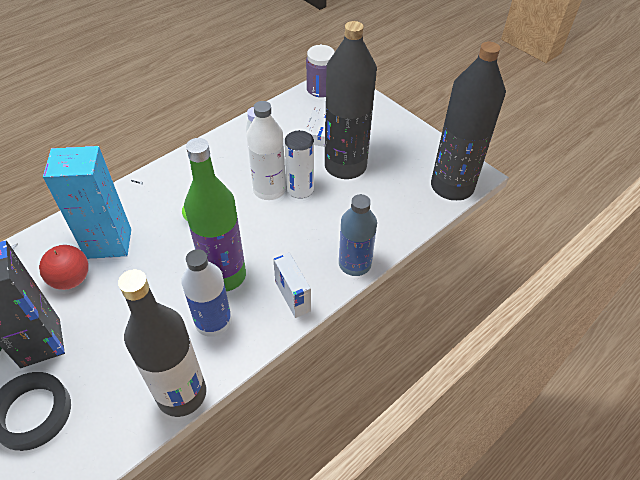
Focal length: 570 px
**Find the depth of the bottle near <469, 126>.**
0.975 meters

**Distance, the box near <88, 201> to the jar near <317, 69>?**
0.586 meters

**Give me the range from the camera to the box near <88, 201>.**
0.909 meters

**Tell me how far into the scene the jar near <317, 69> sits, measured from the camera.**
1.249 meters

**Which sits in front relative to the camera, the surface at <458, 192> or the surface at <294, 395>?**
The surface at <458, 192>

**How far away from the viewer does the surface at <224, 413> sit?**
1.487 meters

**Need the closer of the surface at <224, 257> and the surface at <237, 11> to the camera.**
The surface at <224, 257>

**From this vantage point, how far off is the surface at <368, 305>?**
1.695 meters

